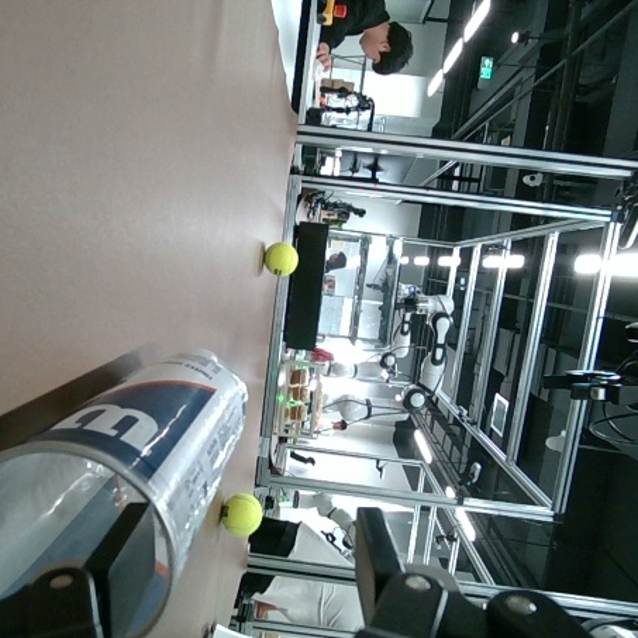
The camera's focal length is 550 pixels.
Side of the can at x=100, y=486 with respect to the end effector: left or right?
Left, judging by the image.
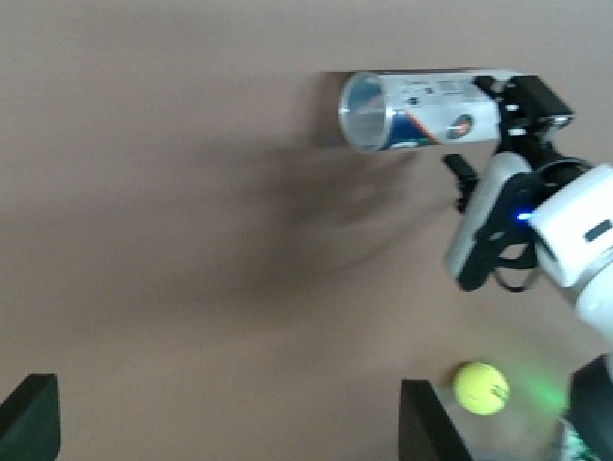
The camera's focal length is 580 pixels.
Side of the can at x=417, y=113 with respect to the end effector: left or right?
Right, judging by the image.
